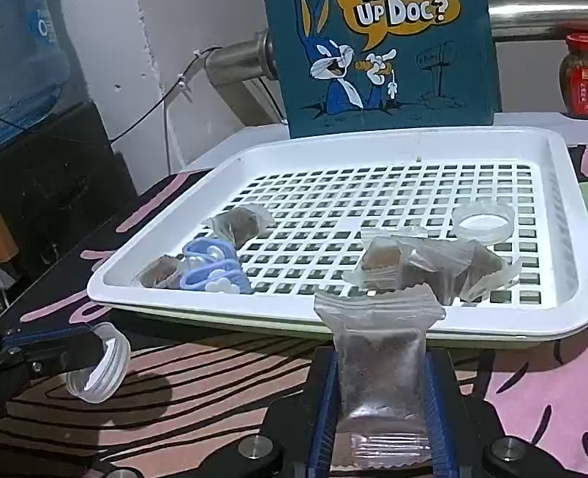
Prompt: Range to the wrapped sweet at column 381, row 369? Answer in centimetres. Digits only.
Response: 11.3

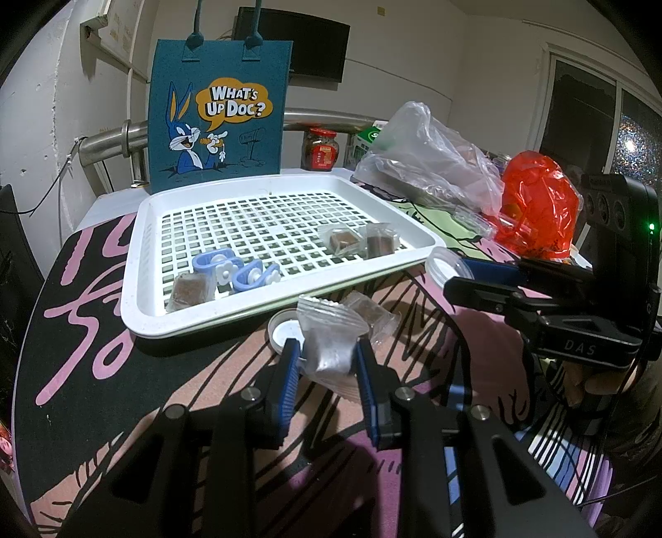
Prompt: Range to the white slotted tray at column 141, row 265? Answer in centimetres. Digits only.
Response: 17.1

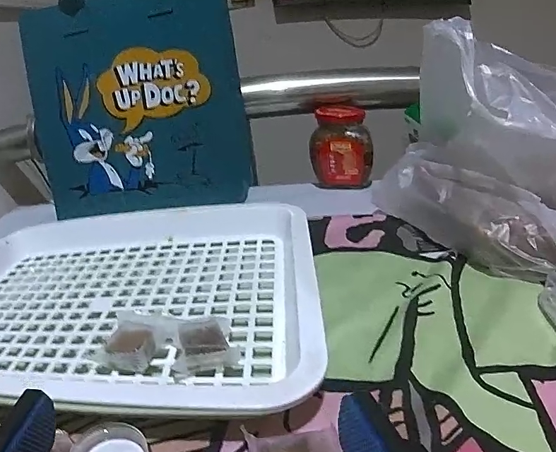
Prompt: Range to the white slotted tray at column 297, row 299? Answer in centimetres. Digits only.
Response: 25.8

